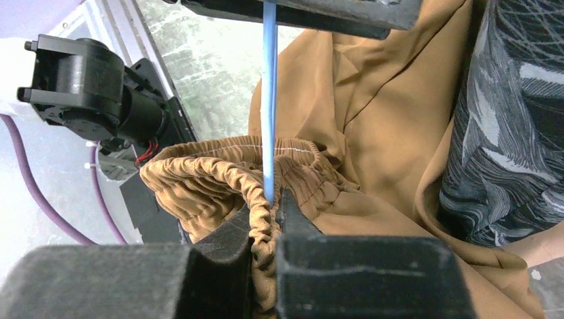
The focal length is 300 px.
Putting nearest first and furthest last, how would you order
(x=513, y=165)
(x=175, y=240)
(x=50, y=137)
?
(x=513, y=165)
(x=175, y=240)
(x=50, y=137)

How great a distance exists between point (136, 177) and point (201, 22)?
0.238 meters

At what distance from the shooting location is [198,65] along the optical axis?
411 millimetres

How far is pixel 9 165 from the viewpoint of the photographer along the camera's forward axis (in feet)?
1.636

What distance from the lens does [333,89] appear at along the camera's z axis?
254mm

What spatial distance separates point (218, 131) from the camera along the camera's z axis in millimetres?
377

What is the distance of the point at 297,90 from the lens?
27.4cm

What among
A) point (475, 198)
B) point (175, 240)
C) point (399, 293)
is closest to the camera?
point (399, 293)

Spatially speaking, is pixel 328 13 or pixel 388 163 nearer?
pixel 328 13

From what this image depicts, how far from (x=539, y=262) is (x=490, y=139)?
0.642 ft

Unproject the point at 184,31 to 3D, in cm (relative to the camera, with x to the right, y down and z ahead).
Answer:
(-14.4, -18.8, 43.3)

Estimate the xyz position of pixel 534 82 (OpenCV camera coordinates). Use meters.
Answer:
(0.073, -0.022, 0.083)

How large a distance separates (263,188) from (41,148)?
53.0cm

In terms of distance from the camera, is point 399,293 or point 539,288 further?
point 539,288

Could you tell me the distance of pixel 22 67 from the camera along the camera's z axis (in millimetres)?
262

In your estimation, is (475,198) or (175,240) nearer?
(475,198)

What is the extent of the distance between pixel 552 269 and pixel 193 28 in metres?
0.491

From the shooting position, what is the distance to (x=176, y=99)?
412 millimetres

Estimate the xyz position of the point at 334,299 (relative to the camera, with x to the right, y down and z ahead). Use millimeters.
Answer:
(5, 14, 30)

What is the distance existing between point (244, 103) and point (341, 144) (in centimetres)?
16.2

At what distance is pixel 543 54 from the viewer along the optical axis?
7.6cm

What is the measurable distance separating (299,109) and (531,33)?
8.12 inches

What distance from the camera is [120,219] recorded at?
15.64 inches
